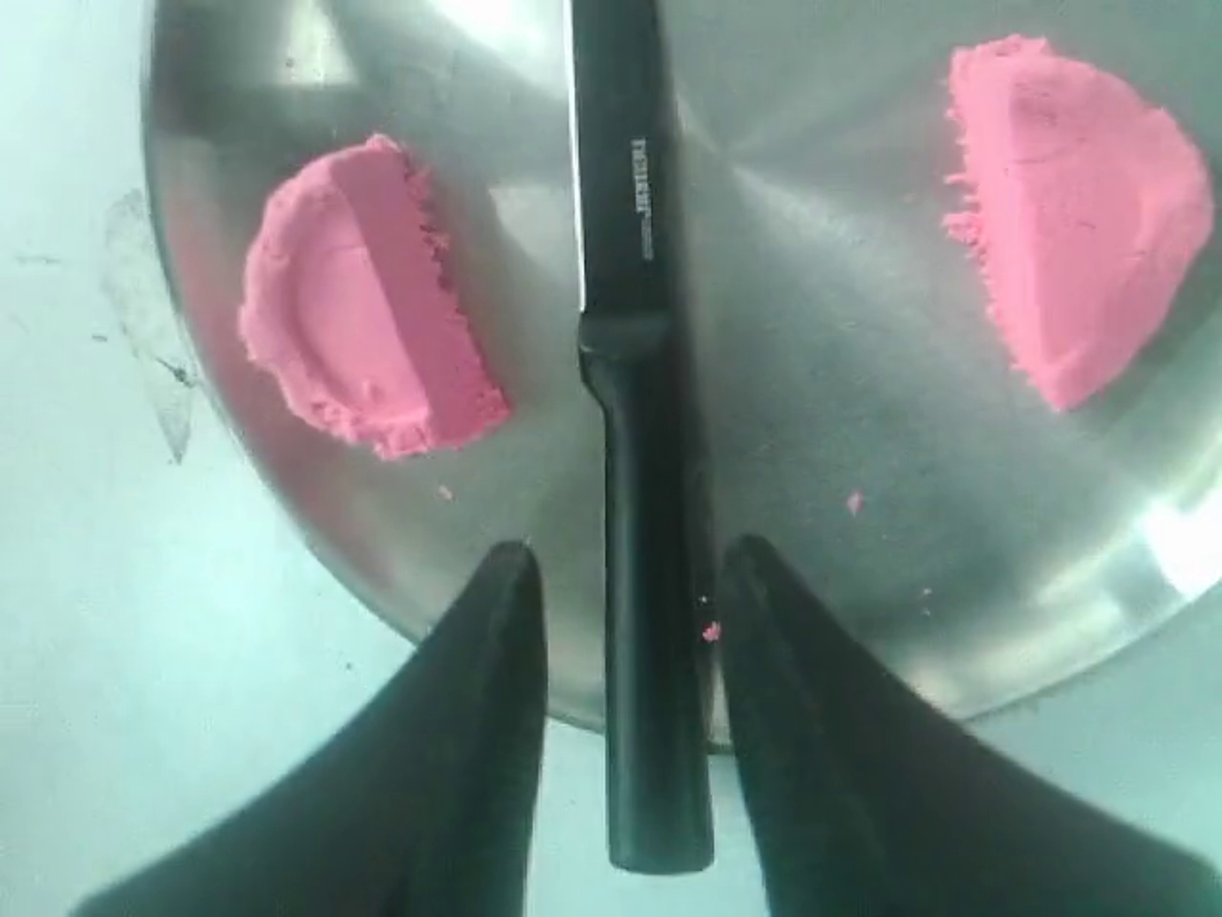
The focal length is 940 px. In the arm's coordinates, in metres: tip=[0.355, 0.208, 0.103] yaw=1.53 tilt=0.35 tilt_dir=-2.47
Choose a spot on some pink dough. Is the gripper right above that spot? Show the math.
Pink dough: at (1089, 220)
Spot straight below the gripper: (708, 533)
Error right in the picture ≈ 0.067 m
Error up in the picture ≈ 0.066 m
Picture right, in the arm's axes = (cos(yaw), sin(yaw)) = (cos(1.53), sin(1.53)) = (0.041, 0.999)
Picture up, in the arm's axes = (-sin(yaw), cos(yaw)) = (-0.999, 0.041)
Move = error right * picture right + error up * picture up = 0.067 * (0.041, 0.999) + 0.066 * (-0.999, 0.041) = (-0.063, 0.070) m
Goal = tip + move = (0.355, 0.208) + (-0.063, 0.070) = (0.292, 0.278) m
Distance to move = sqrt((-0.063)^2 + 0.070^2) = 0.094 m
Lined up (within 0.02 m)? 0.094 >= 0.02, so no
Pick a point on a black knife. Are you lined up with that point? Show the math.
Black knife: at (613, 48)
Spot straight below the gripper: (708, 533)
Error right in the picture ≈ -0.022 m
Error up in the picture ≈ 0.104 m
Picture right, in the arm's axes = (cos(yaw), sin(yaw)) = (cos(1.53), sin(1.53)) = (0.041, 0.999)
Picture up, in the arm's axes = (-sin(yaw), cos(yaw)) = (-0.999, 0.041)
Move = error right * picture right + error up * picture up = -0.022 * (0.041, 0.999) + 0.104 * (-0.999, 0.041) = (-0.105, -0.018) m
Goal = tip + move = (0.355, 0.208) + (-0.105, -0.018) = (0.250, 0.190) m
Distance to move = sqrt((-0.105)^2 + (-0.018)^2) = 0.107 m
Lined up (within 0.02 m)? 0.107 >= 0.02, so no
